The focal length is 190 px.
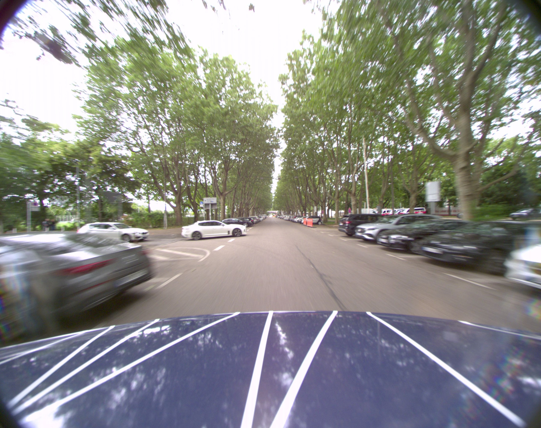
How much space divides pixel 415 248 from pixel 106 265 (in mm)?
9179

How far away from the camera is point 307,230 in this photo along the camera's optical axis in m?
19.6

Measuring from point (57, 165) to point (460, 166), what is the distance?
38290 millimetres

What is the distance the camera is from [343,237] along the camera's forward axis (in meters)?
13.9

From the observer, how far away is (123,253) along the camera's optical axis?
12.4 feet

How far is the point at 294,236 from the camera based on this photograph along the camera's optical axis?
46.0 ft

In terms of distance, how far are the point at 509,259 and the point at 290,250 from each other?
6.59 meters

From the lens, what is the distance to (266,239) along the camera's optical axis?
12687 millimetres

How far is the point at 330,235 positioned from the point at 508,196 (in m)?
35.4

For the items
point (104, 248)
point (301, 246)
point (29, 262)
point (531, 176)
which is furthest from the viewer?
point (531, 176)

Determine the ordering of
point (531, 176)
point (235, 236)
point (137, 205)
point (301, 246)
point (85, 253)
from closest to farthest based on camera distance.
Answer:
point (85, 253)
point (301, 246)
point (235, 236)
point (531, 176)
point (137, 205)

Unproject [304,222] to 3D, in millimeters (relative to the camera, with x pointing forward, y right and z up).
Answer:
(29224, 5093, -1039)

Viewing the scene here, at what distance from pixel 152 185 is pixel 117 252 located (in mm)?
32613

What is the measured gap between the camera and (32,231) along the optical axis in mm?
23862

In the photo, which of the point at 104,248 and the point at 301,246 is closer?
the point at 104,248

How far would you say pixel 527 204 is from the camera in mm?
29141

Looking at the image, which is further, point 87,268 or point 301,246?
point 301,246

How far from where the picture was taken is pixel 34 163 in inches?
429

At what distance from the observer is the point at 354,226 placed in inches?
486

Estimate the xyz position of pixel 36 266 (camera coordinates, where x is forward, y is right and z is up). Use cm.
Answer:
(273, -339, -72)

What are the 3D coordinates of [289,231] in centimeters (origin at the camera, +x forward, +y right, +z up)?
(1872, 177, -149)

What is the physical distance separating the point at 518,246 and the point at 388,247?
3309 millimetres

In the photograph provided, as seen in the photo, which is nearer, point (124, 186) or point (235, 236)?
point (235, 236)
